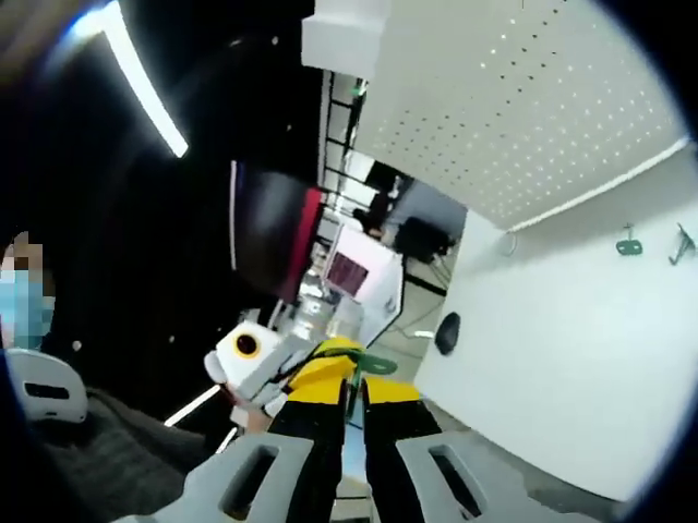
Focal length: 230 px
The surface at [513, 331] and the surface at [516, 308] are 4cm apart.
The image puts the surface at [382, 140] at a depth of 35cm.
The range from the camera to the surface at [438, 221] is 247cm.
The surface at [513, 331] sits 31cm from the camera.
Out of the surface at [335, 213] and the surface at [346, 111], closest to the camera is the surface at [346, 111].
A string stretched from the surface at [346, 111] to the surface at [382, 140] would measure 404cm.
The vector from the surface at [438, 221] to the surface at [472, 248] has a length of 208cm.
